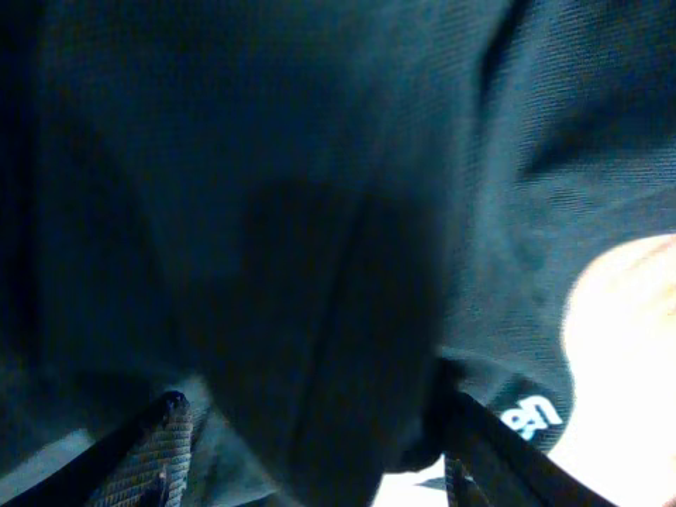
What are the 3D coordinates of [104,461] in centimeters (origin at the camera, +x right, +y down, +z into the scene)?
(-3.4, 3.0, 6.4)

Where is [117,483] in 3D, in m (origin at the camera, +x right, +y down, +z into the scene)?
(-0.032, 0.033, 0.064)

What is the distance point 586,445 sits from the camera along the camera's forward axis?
0.575 feet

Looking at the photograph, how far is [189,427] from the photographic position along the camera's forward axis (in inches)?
3.93

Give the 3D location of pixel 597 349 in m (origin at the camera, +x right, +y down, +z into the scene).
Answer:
(0.088, 0.033, 0.161)

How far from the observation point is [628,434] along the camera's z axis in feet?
0.591

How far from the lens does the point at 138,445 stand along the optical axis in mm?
71

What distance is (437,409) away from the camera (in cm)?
9.5

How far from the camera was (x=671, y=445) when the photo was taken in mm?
190

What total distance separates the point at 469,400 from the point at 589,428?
114mm

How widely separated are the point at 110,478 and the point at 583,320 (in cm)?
14.5

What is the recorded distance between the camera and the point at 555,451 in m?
0.170

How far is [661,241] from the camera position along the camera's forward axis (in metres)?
0.152

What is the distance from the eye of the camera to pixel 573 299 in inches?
5.87
